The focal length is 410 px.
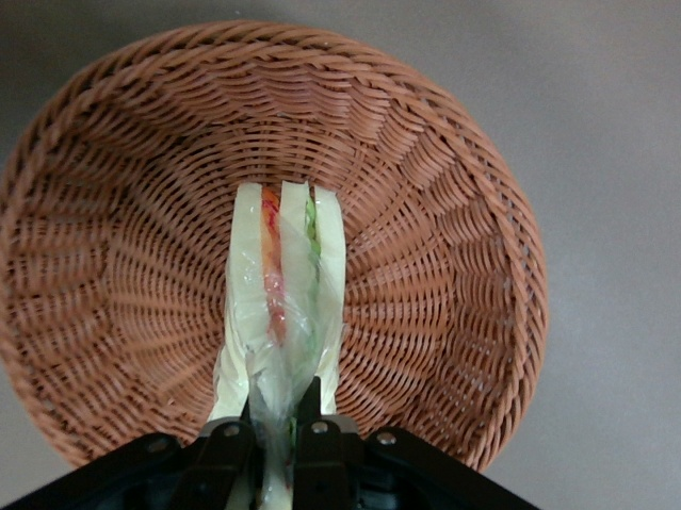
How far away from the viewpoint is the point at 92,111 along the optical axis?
0.193m

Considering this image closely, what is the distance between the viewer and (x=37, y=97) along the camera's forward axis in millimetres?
242

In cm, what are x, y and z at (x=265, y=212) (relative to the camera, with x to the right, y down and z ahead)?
(-3.2, -1.8, 17.6)

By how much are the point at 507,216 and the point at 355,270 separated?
0.091 m

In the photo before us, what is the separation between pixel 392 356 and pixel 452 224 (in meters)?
0.090

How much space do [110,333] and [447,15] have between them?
0.273 metres

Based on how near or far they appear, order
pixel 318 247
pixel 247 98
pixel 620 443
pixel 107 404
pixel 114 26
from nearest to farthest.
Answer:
1. pixel 318 247
2. pixel 247 98
3. pixel 114 26
4. pixel 107 404
5. pixel 620 443

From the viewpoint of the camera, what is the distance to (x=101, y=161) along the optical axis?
21.7 centimetres

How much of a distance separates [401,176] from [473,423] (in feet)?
0.468

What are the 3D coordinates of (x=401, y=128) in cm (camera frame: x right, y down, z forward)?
(2.9, -6.1, 20.1)

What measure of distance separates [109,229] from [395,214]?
168mm

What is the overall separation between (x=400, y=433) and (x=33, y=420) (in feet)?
0.749

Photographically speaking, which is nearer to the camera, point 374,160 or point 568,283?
point 374,160

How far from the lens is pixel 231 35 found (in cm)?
17.6

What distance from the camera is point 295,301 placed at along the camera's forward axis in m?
0.156

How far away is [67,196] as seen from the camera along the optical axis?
218 mm

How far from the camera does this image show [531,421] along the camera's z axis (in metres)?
0.278

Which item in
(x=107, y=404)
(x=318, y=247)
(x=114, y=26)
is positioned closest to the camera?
(x=318, y=247)

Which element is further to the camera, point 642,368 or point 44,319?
point 642,368

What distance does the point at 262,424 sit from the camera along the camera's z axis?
0.129 meters

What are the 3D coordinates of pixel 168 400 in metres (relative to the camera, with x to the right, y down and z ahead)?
(-0.113, 0.096, 0.270)

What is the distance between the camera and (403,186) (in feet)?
0.756

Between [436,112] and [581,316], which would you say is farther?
[581,316]
